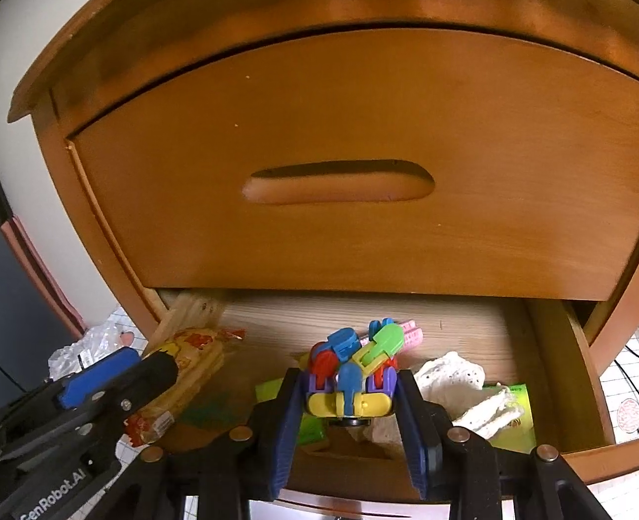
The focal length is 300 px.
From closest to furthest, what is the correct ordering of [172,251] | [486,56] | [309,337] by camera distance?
[486,56], [172,251], [309,337]

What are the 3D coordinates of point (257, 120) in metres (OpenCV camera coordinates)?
(-0.030, -0.067, 0.133)

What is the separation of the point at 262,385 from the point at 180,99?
0.693ft

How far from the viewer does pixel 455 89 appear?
0.103 metres

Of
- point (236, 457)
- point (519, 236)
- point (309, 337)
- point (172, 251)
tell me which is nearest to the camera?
point (236, 457)

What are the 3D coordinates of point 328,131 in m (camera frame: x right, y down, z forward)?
(0.003, -0.059, 0.130)

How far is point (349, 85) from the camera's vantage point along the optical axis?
0.374 ft

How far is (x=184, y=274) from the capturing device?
0.702ft

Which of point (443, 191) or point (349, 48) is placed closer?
point (349, 48)

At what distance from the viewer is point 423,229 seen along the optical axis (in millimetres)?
149

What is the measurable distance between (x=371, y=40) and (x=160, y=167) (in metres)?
0.133

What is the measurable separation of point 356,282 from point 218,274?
0.096 metres

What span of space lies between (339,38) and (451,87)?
50mm

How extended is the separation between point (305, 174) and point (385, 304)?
0.191m

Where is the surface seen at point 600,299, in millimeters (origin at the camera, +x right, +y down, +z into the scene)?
(189, 20, 138)

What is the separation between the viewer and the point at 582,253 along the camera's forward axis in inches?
4.97

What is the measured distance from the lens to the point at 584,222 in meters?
0.116

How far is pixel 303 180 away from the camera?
15.1 centimetres

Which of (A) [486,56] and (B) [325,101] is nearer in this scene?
(A) [486,56]

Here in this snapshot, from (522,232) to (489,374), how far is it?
149 mm

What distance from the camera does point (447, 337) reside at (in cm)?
26.0

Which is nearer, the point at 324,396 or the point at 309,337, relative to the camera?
the point at 324,396

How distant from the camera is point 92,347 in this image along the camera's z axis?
20.55 inches
